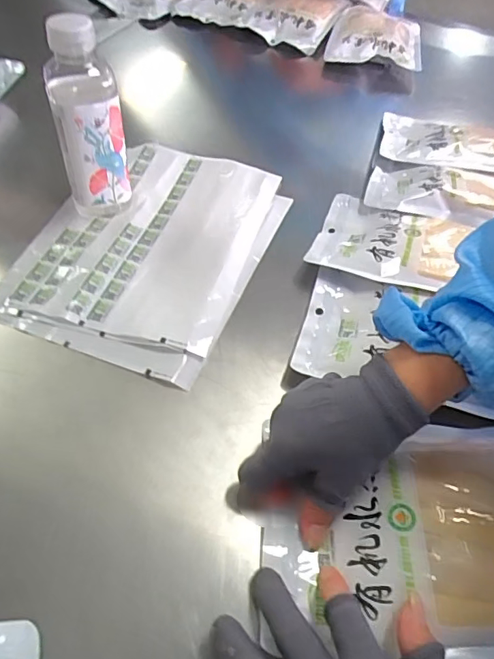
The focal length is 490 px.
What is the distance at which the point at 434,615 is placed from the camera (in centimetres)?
29.3

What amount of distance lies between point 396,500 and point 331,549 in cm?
5.5

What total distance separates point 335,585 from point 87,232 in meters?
0.406

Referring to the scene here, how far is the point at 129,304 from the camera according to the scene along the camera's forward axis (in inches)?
17.90

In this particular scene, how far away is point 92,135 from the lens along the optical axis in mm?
464

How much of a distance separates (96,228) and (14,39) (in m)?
0.990

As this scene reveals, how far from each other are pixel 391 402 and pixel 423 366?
30 millimetres

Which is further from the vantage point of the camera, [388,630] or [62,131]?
[62,131]

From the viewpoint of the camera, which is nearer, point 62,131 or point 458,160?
point 62,131

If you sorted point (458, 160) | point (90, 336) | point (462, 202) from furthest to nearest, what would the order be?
point (458, 160), point (462, 202), point (90, 336)

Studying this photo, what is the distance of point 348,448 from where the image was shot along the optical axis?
0.998 feet

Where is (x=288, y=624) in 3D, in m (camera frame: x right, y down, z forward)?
(0.024, 0.168, 0.277)

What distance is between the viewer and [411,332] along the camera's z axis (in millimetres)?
308

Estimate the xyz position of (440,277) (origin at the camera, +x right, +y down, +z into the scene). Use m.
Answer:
(0.188, -0.051, 0.477)

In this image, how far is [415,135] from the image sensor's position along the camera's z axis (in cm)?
68.1

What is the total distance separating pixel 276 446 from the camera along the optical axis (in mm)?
311

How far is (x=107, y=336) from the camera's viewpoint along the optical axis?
0.431 m

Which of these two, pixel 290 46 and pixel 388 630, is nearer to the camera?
pixel 388 630

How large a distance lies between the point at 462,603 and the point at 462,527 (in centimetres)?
4.4

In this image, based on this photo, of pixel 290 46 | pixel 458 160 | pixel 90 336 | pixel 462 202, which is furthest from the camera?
pixel 290 46

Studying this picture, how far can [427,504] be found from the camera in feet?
1.073

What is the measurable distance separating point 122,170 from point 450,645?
0.485m

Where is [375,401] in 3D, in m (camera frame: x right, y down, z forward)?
(0.079, 0.044, 0.303)
